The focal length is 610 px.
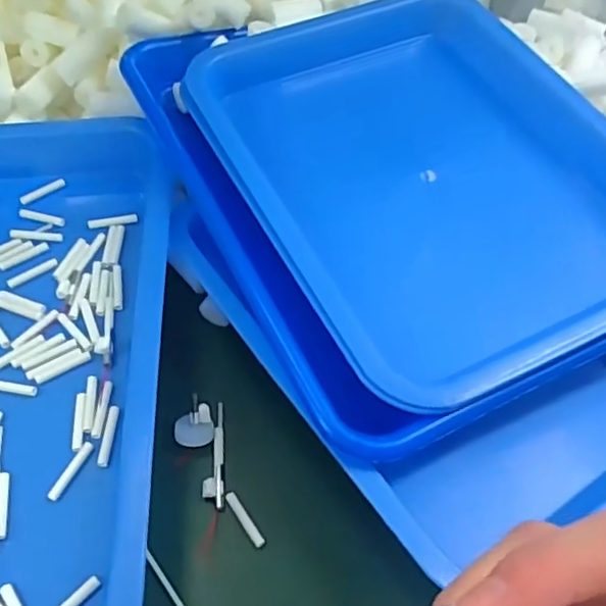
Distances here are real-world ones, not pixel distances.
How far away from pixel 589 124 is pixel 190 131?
0.818ft

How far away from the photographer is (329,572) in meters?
0.292

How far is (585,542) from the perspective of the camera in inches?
5.23

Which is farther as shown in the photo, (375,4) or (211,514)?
(375,4)

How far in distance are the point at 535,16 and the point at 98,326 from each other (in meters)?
0.389

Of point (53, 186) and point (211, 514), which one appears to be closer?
point (211, 514)

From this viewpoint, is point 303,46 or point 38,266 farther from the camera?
point 303,46

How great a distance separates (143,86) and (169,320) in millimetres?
155

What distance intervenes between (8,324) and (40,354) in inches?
1.21

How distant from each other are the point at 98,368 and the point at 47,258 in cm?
9.0

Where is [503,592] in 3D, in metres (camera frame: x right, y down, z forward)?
(0.042, 0.061, 0.130)

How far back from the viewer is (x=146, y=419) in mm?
284

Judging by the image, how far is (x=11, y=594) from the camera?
0.879ft

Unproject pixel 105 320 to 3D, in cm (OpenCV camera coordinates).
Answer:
(-11.1, 1.0, 34.7)

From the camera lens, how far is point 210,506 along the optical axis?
1.029 ft

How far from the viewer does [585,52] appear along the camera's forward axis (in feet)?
1.548

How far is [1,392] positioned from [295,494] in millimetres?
164

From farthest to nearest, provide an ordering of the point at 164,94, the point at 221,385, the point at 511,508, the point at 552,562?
the point at 164,94
the point at 221,385
the point at 511,508
the point at 552,562

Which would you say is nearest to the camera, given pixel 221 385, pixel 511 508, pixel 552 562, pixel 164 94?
pixel 552 562

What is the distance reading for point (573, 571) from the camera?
5.08 inches

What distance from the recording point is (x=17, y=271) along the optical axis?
0.370 meters

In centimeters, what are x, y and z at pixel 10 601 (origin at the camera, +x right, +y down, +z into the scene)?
(-12.6, 12.9, 26.6)

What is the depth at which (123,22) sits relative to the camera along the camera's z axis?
0.423 meters
